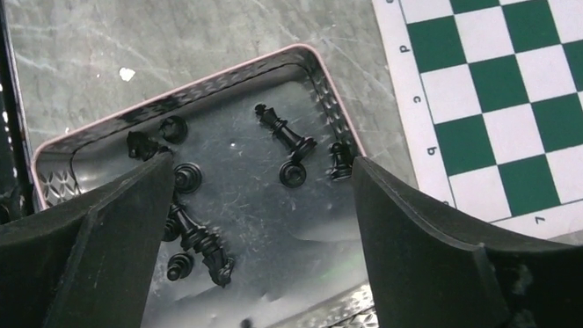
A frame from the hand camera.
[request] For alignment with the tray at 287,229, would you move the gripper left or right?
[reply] right
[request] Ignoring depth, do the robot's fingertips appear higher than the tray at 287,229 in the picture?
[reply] yes
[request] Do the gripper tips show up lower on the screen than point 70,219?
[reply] no
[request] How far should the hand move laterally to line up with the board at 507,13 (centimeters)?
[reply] 17.7 right
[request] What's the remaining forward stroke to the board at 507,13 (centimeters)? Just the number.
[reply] 15.8
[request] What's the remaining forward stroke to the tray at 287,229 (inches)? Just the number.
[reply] 1.0
